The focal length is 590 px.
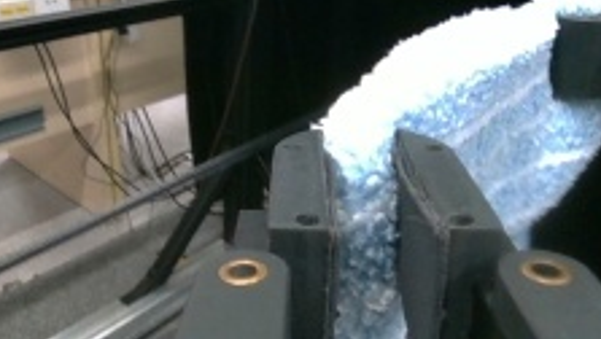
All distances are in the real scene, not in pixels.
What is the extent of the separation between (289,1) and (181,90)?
1.604 feet

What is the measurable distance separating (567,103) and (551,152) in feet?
0.06

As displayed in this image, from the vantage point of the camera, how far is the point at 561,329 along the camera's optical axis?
0.172 ft

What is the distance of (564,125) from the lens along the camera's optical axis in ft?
0.55

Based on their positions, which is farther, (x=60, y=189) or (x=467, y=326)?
(x=60, y=189)

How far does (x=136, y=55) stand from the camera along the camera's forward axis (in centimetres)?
152.8

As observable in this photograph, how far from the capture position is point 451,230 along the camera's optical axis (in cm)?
6.6

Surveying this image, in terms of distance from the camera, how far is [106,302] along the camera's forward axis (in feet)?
4.63

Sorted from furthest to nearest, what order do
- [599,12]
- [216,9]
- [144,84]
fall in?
[144,84], [216,9], [599,12]

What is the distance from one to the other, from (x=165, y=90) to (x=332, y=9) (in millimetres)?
553

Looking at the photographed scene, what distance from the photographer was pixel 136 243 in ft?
5.30

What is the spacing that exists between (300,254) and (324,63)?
140.0 centimetres

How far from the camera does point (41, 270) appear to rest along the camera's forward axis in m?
1.49

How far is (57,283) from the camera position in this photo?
1448 mm

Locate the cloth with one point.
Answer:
(478, 114)

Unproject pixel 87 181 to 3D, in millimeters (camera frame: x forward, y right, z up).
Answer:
(1655, -604, -34)

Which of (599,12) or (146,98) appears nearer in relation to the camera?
(599,12)

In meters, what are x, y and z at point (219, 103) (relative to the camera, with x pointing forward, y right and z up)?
(1.443, -0.200, 0.164)
